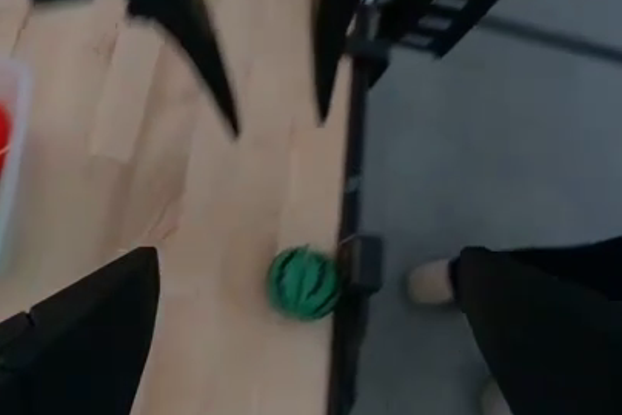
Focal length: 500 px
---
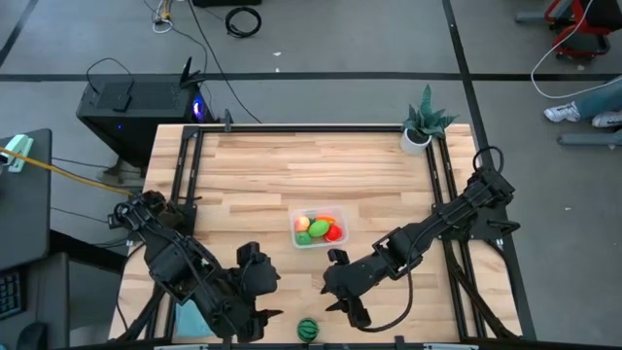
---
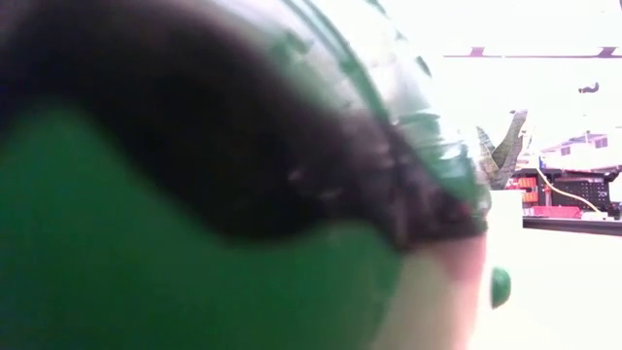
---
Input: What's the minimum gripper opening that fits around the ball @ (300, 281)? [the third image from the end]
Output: 0.061 metres
